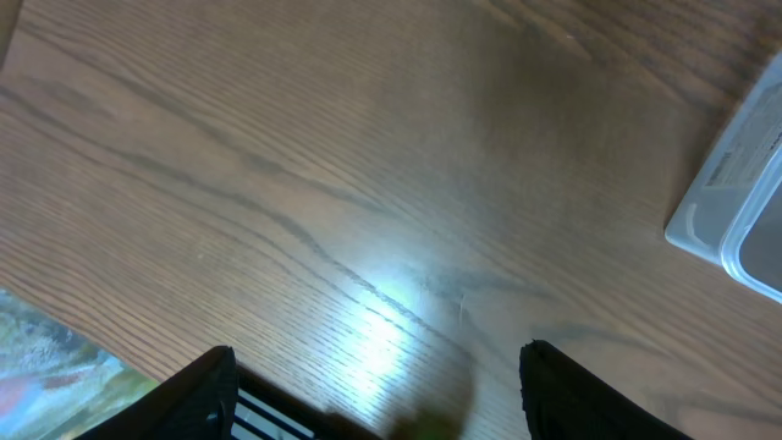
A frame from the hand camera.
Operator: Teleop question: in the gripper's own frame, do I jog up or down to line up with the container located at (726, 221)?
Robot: down
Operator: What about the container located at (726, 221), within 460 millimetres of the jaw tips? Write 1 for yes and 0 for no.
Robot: 1
